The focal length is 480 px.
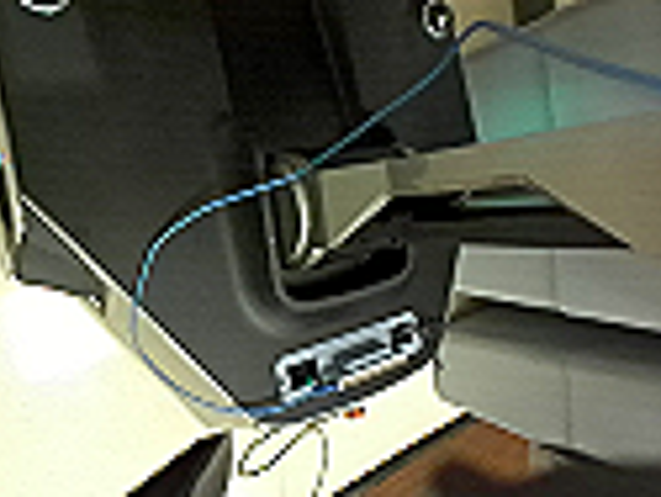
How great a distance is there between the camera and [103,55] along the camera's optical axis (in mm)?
459

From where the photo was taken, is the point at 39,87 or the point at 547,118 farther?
the point at 547,118

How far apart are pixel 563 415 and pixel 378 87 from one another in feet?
2.357

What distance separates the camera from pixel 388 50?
684 millimetres

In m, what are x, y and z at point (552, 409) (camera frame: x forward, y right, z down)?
(0.967, 0.430, 0.314)

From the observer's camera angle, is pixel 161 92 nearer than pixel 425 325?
Yes

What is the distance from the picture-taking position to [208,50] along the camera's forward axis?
0.513m

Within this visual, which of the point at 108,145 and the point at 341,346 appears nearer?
the point at 108,145

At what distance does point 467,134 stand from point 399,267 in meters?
0.269

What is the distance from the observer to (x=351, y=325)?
597 millimetres

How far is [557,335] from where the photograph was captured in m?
1.007

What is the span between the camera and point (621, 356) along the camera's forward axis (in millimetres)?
881

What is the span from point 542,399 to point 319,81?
0.756 meters

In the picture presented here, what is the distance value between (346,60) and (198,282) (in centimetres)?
36.8

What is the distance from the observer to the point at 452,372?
3.825 feet

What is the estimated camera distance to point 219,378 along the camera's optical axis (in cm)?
49.3

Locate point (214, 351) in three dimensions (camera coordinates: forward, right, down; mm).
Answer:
(491, -121, 107)
